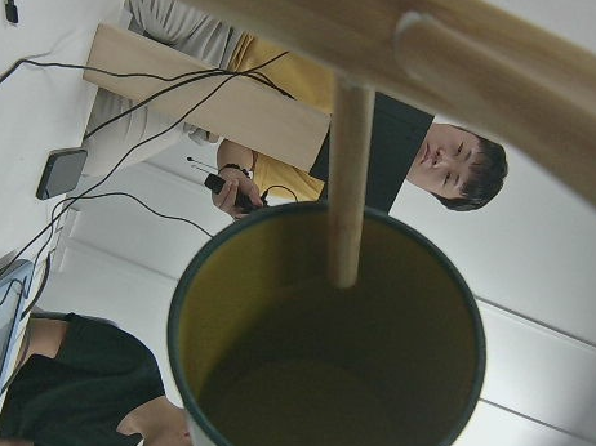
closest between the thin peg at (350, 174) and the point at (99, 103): thin peg at (350, 174)
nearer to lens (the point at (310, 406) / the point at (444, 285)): point at (444, 285)
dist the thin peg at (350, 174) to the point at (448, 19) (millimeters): 45
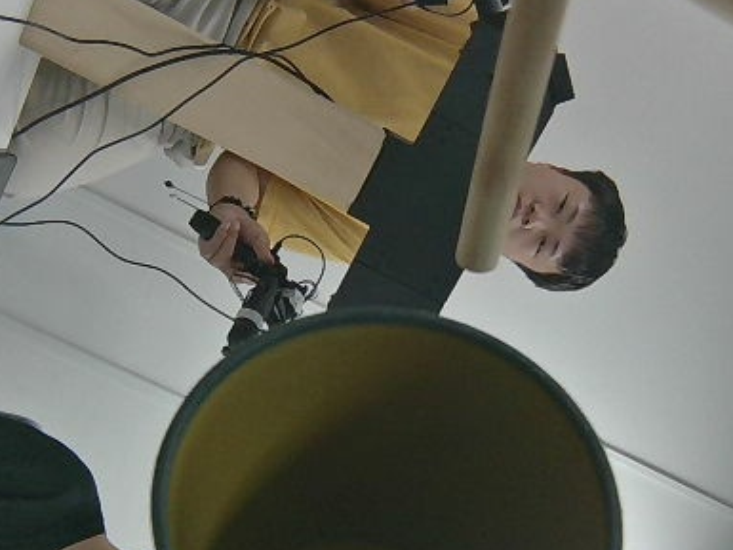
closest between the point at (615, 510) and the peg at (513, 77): point at (615, 510)
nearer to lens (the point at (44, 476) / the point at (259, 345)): point at (259, 345)
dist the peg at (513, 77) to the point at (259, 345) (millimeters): 66
